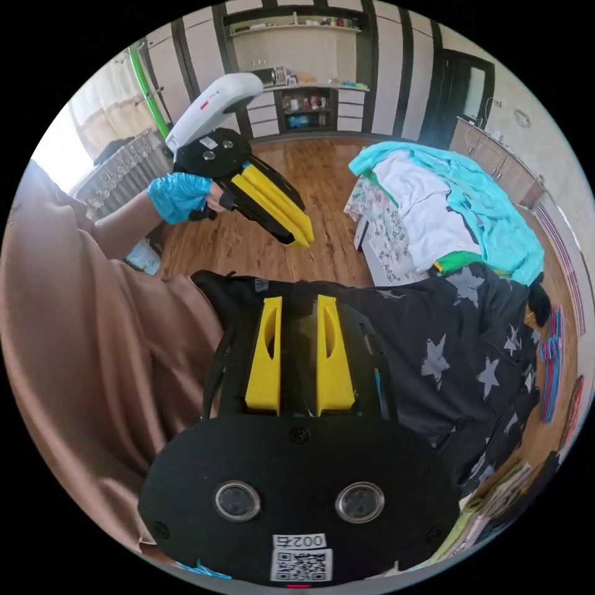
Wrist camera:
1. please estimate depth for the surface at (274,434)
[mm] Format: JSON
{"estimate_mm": 44}
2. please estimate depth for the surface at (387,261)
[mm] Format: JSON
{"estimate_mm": 610}
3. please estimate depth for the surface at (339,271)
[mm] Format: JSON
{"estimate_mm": 987}
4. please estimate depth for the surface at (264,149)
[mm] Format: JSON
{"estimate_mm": 1679}
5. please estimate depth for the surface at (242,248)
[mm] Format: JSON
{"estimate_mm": 1080}
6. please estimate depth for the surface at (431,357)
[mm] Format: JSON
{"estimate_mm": 209}
